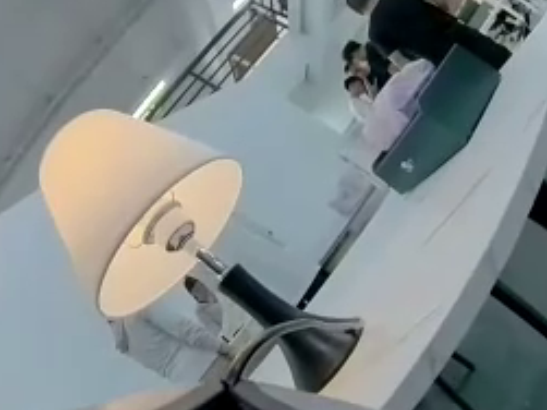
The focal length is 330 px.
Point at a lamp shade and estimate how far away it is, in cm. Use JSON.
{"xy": [112, 177], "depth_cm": 27.5}
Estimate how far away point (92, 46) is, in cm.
528.7
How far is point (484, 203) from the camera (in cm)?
20.2
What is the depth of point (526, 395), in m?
0.75
